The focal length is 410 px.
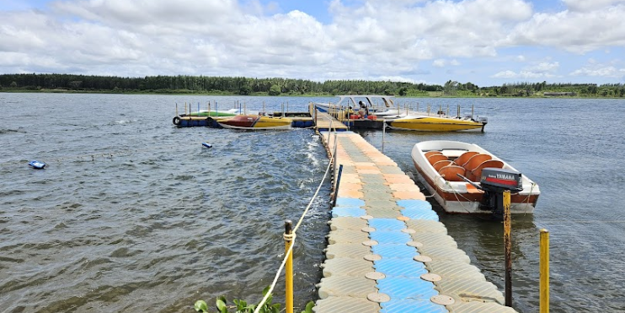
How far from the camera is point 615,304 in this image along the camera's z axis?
23.1 feet

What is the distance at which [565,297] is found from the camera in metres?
7.28

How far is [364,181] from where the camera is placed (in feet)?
41.5

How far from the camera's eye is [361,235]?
7.98 metres

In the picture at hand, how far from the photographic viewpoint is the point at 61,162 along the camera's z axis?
66.6 ft

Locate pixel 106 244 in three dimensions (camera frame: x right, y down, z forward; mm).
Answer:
(-4794, 2039, 9484)

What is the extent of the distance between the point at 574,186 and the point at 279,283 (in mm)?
13668

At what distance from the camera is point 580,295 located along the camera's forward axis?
734 cm

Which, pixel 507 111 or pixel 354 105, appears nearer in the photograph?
pixel 354 105

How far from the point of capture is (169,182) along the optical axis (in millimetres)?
16078

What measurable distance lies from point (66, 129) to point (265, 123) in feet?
58.8

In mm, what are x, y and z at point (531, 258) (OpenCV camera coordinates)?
(4835, 2246, 8977)

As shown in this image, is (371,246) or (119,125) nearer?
(371,246)

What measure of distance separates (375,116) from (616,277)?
3270 centimetres

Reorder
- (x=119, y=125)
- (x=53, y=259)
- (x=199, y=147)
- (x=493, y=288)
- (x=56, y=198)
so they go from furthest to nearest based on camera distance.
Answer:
1. (x=119, y=125)
2. (x=199, y=147)
3. (x=56, y=198)
4. (x=53, y=259)
5. (x=493, y=288)

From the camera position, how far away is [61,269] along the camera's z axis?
8180 millimetres

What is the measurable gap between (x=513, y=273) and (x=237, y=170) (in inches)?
516

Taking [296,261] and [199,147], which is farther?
[199,147]

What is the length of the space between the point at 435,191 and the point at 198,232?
7.19 meters

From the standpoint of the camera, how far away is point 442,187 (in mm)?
11742

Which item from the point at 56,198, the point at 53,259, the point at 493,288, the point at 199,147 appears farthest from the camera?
the point at 199,147

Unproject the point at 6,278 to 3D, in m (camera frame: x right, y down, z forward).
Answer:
(-5.86, 2.34, 7.80)

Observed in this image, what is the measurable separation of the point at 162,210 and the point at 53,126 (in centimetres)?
3363
